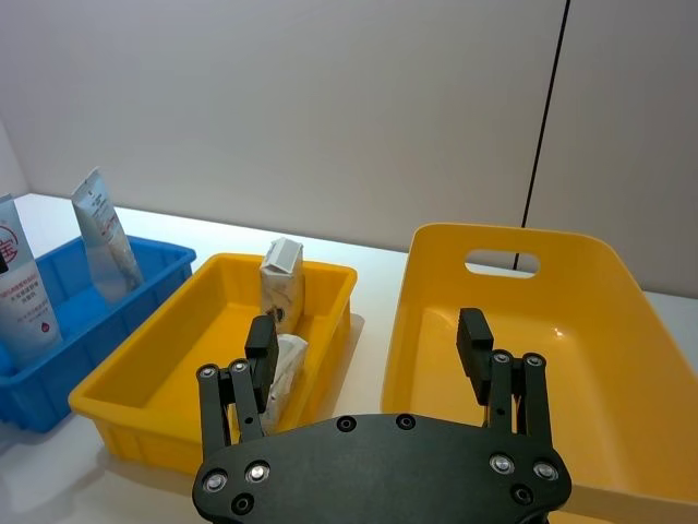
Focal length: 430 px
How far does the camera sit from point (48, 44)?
about 65 centimetres
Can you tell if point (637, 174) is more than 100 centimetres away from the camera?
no
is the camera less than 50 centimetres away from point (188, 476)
yes
